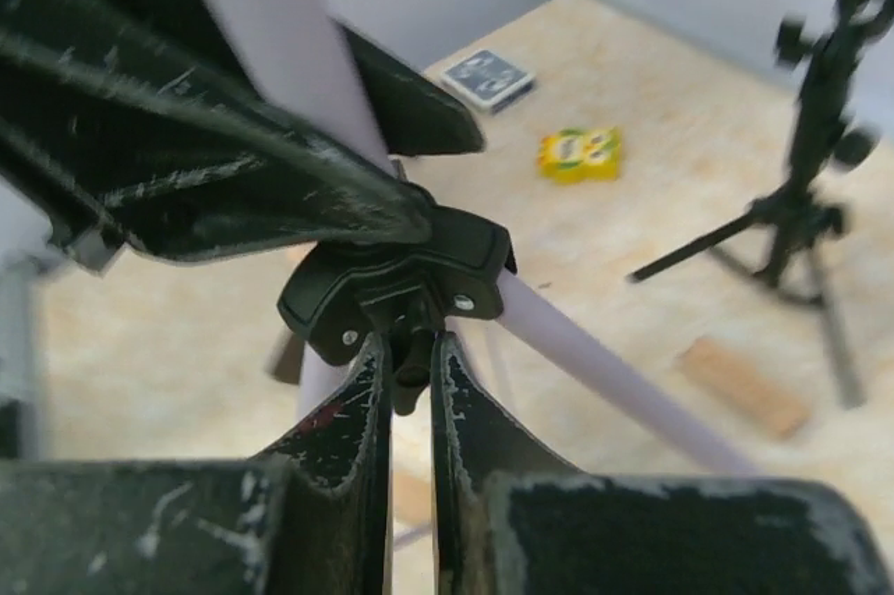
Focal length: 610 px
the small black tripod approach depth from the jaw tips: 6.2 inches
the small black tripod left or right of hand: right
